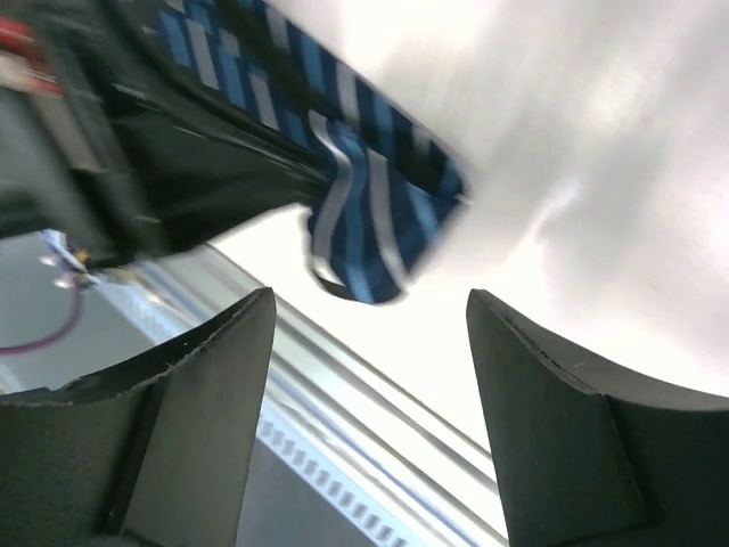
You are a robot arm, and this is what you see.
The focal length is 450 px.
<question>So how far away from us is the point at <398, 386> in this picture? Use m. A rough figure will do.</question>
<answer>0.27 m</answer>
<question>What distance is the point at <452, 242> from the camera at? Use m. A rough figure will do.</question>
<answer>0.22 m</answer>
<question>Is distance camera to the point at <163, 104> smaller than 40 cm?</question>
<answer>yep</answer>
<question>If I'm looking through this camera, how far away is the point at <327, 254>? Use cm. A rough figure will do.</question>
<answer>21 cm</answer>
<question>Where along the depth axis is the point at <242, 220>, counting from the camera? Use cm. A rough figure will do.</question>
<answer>21 cm</answer>
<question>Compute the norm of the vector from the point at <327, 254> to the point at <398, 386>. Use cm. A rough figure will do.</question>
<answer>10 cm</answer>
